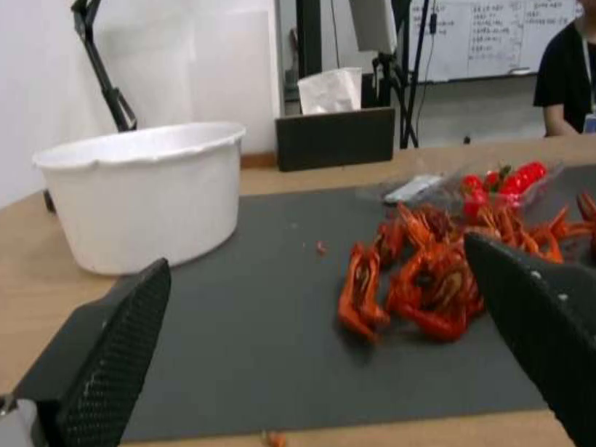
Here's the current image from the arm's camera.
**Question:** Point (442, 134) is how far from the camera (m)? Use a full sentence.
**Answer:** In camera coordinates, point (442, 134) has a depth of 2.69 m.

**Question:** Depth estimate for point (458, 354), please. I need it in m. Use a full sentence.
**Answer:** The picture puts point (458, 354) at a depth of 0.21 m.

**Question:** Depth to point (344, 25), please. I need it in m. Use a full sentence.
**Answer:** Point (344, 25) sits 2.49 m from the camera.

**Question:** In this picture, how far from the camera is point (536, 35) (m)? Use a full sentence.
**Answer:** Point (536, 35) sits 2.38 m from the camera.

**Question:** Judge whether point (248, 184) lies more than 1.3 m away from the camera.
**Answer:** no

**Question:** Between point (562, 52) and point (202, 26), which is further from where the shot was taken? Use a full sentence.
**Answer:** Of point (202, 26) and point (562, 52), the one farther from the camera is point (562, 52).

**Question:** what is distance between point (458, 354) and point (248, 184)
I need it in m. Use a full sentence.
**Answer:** The distance from point (458, 354) to point (248, 184) is 0.45 m.

